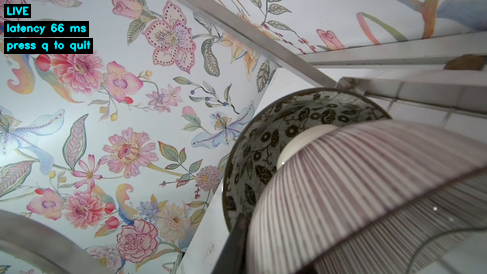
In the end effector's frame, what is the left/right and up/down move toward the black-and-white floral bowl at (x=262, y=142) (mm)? 2 left and 11 up
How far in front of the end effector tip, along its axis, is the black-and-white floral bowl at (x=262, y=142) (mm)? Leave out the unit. 54
